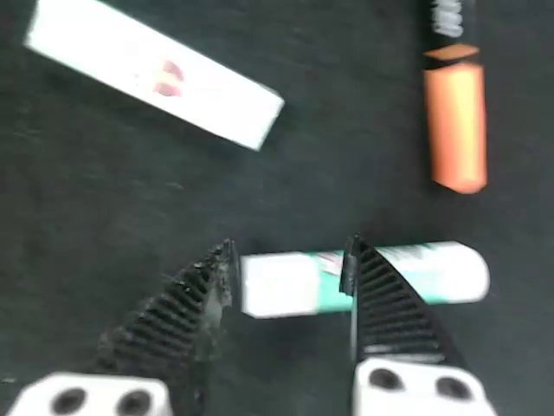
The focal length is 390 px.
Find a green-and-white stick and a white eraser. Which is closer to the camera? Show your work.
Green-and-white stick: pixel (415, 273), depth ≈ 14.0 cm
White eraser: pixel (156, 78), depth ≈ 11.0 cm
Comparison: 11.0 < 14.0
Closer to the camera: white eraser
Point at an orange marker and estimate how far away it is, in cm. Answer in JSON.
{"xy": [454, 121], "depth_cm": 13.0}
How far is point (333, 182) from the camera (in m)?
0.138
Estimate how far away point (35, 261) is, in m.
0.136
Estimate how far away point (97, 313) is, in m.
0.145
